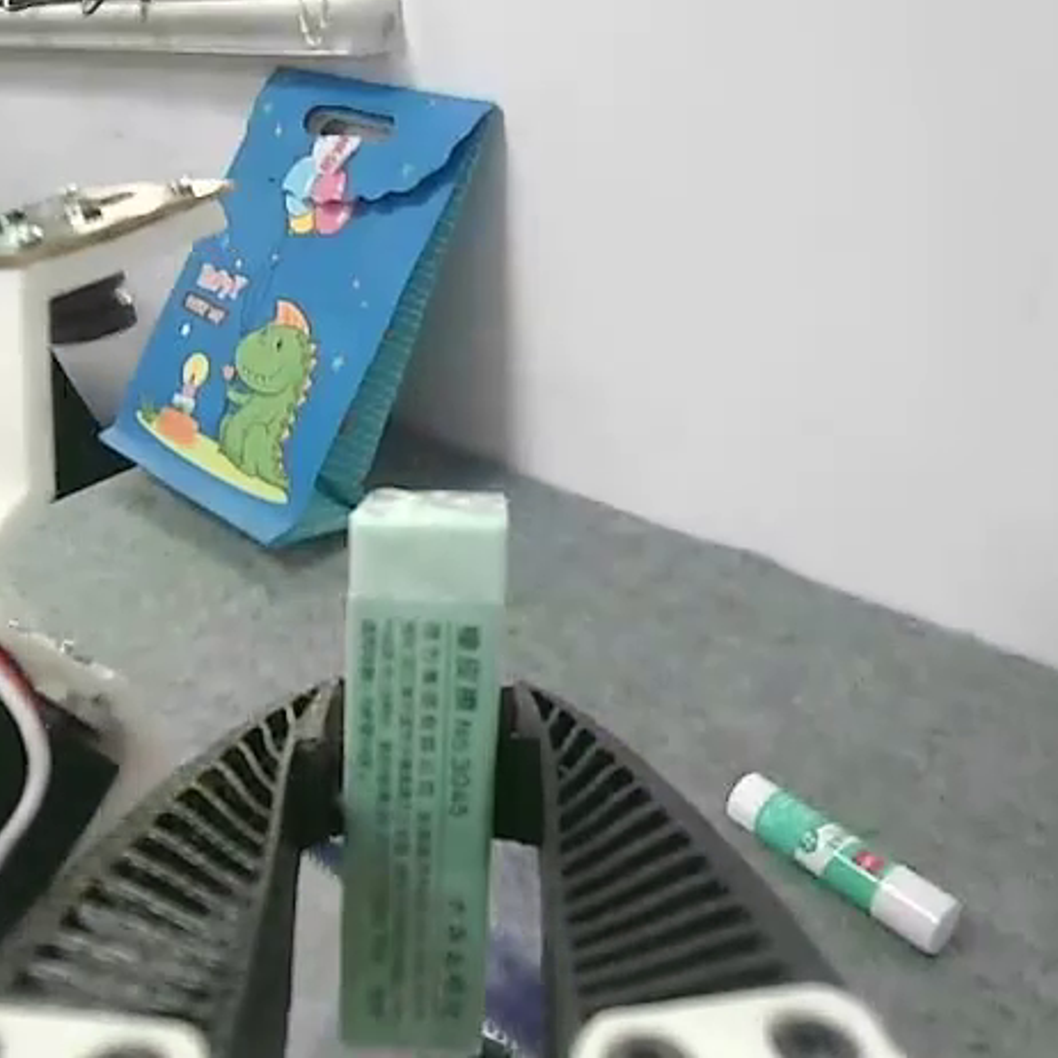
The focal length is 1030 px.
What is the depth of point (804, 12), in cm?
41.2
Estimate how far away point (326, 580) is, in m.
0.540
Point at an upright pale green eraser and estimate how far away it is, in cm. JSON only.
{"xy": [417, 740], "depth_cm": 11.4}
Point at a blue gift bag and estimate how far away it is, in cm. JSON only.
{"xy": [310, 303], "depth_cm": 56.8}
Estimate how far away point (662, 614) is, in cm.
49.7
